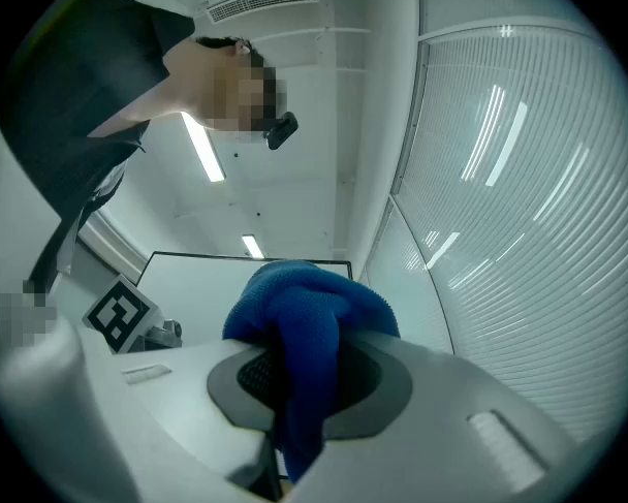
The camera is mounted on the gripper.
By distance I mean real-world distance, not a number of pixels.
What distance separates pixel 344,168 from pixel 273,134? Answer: 197.5 centimeters
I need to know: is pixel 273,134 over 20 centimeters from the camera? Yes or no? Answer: Yes
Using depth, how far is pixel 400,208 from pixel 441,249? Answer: 47.9 centimeters
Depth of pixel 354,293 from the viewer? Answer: 9.7 centimeters
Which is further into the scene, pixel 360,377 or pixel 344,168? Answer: Pixel 344,168
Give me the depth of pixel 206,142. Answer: 116.4 centimeters
